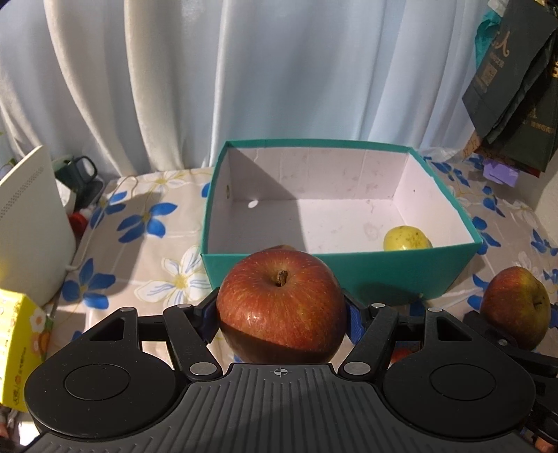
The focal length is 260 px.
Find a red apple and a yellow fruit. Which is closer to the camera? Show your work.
Red apple: at (281, 310), depth ≈ 9.9 cm
Yellow fruit: at (400, 238), depth ≈ 29.9 cm
Comparison: 9.9 < 29.9
Closer to the camera: red apple
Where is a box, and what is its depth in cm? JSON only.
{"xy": [328, 199], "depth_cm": 42.1}
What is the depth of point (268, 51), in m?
0.352
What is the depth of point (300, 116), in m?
0.468
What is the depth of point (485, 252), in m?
0.345
